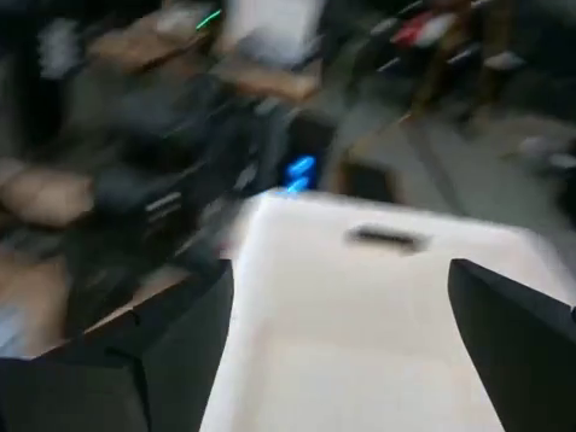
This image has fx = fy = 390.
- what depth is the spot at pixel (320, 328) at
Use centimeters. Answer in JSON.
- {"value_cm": 50.0}
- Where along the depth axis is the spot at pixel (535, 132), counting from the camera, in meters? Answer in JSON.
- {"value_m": 3.718}
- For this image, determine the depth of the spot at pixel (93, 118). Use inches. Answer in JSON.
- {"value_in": 68.2}
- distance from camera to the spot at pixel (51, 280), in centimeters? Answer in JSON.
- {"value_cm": 53.9}
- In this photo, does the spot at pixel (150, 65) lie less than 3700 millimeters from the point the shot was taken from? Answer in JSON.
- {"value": true}
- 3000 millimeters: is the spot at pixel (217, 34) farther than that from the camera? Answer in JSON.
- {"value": false}
